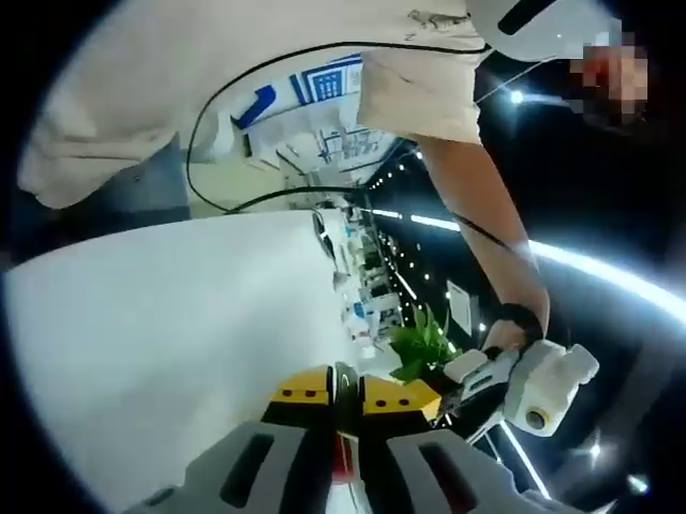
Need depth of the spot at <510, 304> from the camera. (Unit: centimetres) It's 20.2 cm away.
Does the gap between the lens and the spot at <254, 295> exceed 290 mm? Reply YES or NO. NO
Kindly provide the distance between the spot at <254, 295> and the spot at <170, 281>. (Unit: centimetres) Around 9.9 cm.
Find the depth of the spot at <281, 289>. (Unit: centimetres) Somewhere near 25.8 cm.
